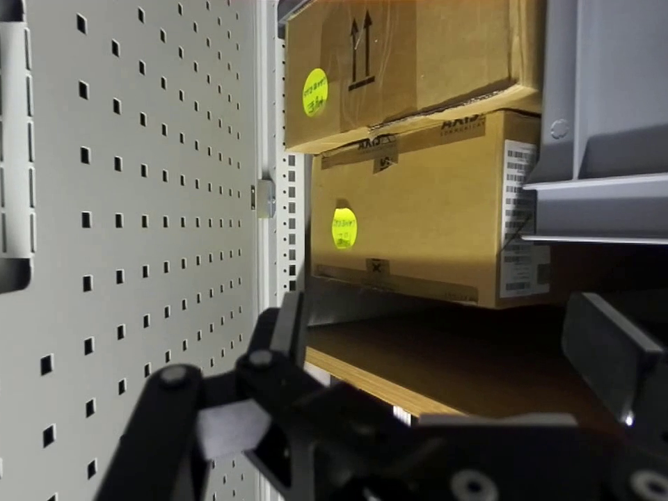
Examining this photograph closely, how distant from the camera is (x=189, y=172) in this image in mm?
454

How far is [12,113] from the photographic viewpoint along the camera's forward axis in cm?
23.3

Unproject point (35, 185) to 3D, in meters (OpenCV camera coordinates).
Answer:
(-0.149, -0.032, 0.239)

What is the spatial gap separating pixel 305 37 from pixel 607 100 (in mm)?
441

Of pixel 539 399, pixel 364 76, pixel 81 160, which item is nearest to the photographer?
pixel 81 160

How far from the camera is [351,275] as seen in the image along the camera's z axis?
2.167 ft

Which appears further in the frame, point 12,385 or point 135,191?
point 135,191

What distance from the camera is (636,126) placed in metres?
0.318

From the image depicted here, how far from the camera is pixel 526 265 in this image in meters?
0.483

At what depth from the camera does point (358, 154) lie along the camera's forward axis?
64.6 cm

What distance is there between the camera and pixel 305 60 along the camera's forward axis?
2.169 feet

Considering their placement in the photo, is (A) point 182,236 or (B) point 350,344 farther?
(B) point 350,344

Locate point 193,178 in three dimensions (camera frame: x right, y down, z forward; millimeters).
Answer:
(-136, -70, 462)

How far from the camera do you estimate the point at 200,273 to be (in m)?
0.485

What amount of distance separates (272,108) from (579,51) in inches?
19.03

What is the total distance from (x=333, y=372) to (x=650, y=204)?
1.284 ft

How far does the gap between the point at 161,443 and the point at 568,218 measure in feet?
1.145

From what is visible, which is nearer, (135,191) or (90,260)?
(90,260)

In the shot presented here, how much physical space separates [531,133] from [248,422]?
0.452 metres

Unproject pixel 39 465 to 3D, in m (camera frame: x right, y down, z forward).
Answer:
(-0.150, 0.109, 0.244)

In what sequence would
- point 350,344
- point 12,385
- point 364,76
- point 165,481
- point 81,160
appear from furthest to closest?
point 350,344 → point 364,76 → point 81,160 → point 12,385 → point 165,481

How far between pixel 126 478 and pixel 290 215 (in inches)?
26.72

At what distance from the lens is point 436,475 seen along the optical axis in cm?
7.5
